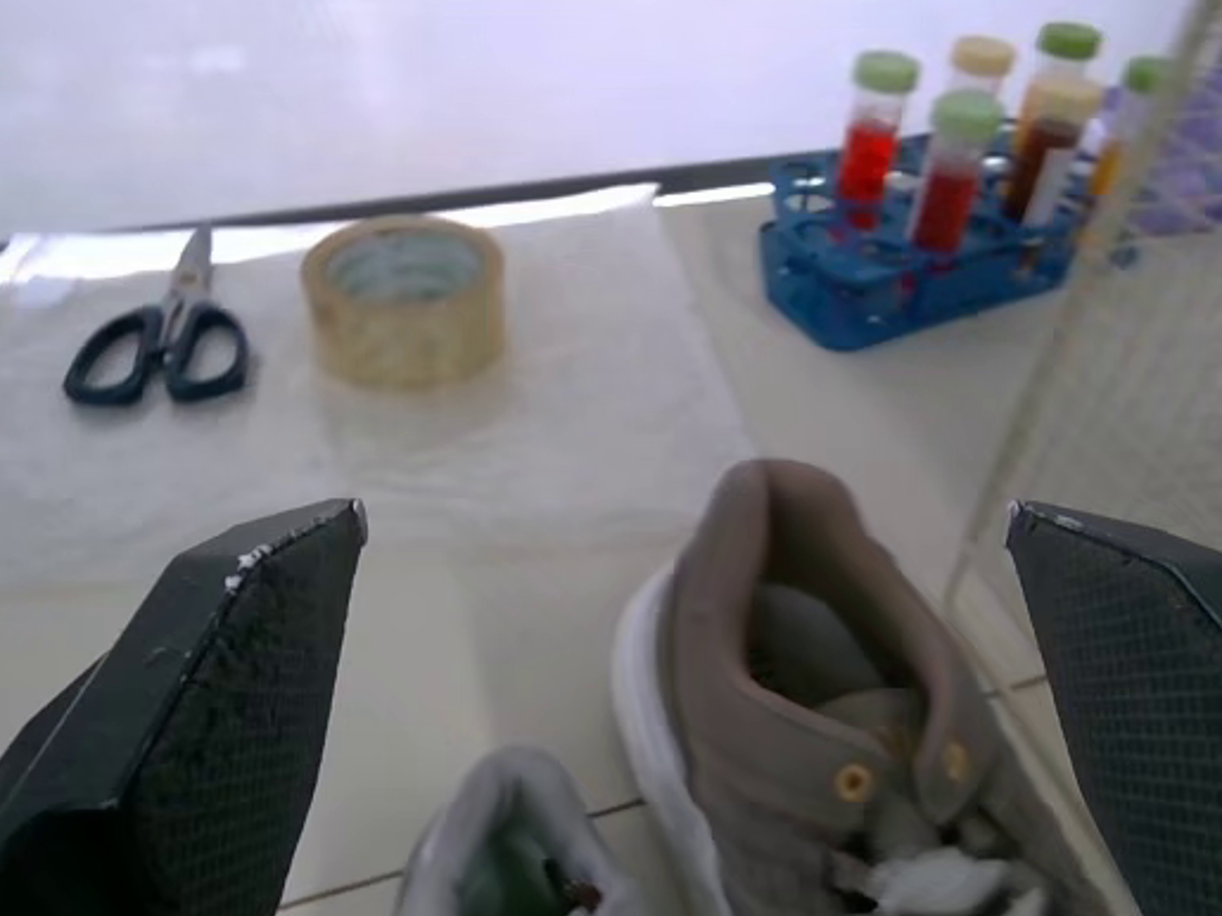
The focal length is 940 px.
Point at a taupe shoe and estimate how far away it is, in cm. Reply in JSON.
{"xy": [879, 874], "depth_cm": 21.1}
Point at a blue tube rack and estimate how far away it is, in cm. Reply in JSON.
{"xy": [853, 288], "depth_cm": 46.8}
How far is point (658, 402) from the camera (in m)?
0.45
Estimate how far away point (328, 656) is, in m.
0.09
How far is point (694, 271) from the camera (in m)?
0.54
